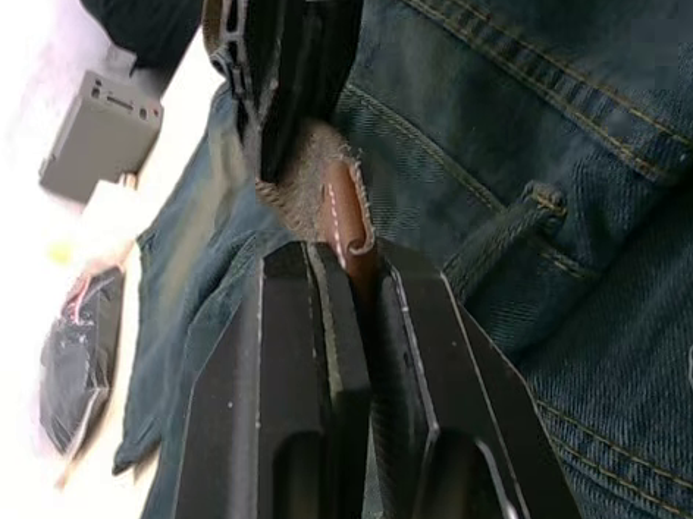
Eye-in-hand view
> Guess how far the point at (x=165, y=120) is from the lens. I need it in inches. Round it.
roughly 30 inches
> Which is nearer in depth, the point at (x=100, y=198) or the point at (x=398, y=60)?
the point at (x=398, y=60)
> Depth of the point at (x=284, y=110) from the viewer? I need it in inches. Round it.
roughly 6 inches
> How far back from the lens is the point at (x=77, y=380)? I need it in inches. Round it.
roughly 20 inches
